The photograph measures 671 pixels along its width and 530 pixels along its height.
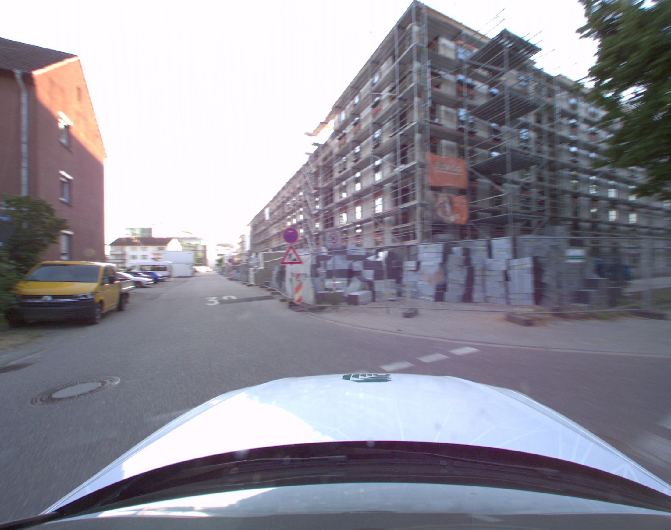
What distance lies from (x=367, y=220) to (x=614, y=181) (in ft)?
76.9

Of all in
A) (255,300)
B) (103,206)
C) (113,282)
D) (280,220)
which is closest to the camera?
(113,282)

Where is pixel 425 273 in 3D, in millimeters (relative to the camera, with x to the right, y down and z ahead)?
(3936, 369, 12452)

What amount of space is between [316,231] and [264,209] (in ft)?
91.1

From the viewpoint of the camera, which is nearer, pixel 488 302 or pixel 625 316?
pixel 625 316

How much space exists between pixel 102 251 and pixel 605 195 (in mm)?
39854

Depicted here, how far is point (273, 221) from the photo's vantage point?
160 ft

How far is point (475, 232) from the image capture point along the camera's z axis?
17818 mm

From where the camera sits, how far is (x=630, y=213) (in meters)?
25.8

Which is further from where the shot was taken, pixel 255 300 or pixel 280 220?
pixel 280 220

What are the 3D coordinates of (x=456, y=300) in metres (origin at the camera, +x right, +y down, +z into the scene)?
(5.30, 1.50, 12.34)

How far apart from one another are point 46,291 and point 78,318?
1.14m

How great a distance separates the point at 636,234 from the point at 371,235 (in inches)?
1082

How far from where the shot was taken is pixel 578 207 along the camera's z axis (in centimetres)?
2240

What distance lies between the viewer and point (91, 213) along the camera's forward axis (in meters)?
19.0

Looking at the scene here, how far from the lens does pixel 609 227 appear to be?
955 inches

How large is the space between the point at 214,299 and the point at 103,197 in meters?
11.4

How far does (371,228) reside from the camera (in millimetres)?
21374

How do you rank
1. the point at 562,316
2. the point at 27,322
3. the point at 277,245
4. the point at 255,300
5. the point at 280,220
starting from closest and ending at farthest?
the point at 562,316, the point at 27,322, the point at 255,300, the point at 280,220, the point at 277,245

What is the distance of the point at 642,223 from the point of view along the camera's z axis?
26848 mm

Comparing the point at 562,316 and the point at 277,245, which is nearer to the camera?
the point at 562,316

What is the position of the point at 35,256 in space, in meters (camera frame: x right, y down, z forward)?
(-10.80, -0.29, 11.84)

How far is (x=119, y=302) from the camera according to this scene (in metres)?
12.8
